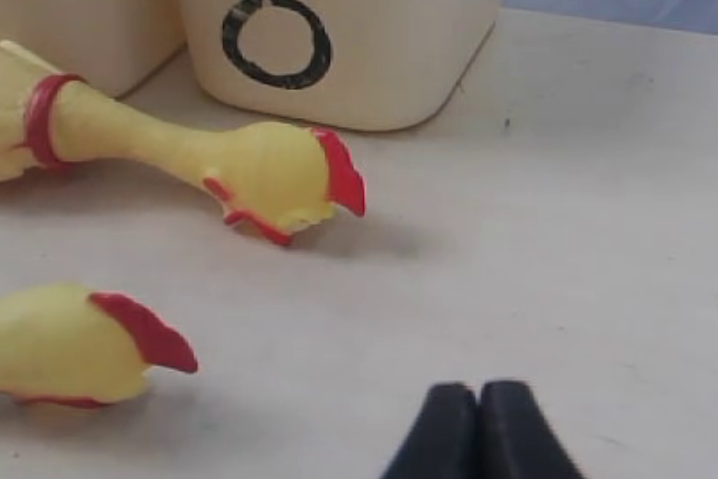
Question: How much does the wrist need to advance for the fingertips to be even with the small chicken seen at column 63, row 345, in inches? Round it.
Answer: approximately 6 in

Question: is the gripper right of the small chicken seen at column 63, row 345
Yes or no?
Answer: yes

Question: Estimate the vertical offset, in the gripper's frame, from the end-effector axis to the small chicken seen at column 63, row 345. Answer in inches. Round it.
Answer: 3 in down

